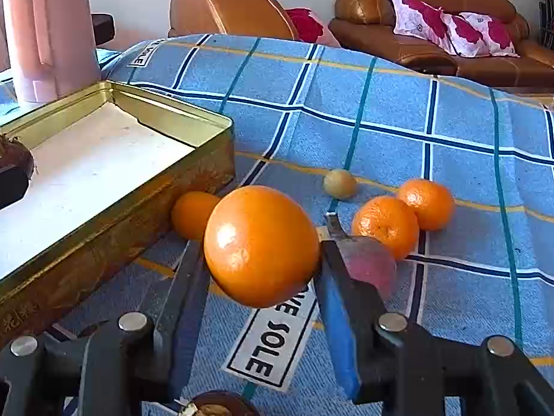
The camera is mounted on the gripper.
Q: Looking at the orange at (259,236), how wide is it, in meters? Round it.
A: Probably around 0.03 meters.
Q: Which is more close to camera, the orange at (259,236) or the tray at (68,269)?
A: The orange is closer to the camera.
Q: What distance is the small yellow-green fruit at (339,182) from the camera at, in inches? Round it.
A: Roughly 12 inches.
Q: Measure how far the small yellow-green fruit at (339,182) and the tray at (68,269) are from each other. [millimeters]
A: roughly 211 millimeters
